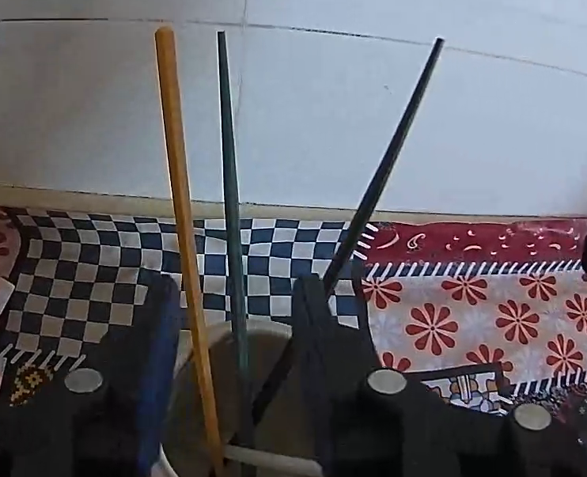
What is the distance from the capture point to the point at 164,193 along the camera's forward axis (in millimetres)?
300

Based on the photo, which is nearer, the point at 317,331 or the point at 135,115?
the point at 317,331

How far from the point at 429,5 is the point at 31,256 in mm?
298

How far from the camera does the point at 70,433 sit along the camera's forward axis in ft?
0.221

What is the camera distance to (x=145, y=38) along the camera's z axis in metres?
0.213

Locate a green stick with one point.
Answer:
(229, 196)

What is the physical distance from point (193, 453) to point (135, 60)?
0.630 ft

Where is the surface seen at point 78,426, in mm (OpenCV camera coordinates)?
(-34, 32, 71)

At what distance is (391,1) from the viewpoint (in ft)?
0.681

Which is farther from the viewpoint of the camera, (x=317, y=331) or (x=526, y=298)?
(x=526, y=298)

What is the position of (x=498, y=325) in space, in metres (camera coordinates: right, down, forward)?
(0.151, 0.068, 0.334)

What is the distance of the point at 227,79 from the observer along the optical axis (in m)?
0.234

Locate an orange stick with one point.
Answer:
[185,228]

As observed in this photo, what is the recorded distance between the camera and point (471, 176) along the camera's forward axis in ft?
1.009

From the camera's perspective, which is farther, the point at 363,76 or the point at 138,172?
the point at 138,172

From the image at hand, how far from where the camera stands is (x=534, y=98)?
0.847 ft

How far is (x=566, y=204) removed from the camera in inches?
13.41

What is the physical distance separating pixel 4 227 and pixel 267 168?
191 millimetres

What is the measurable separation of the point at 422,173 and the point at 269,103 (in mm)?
112

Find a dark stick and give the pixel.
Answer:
[384,164]
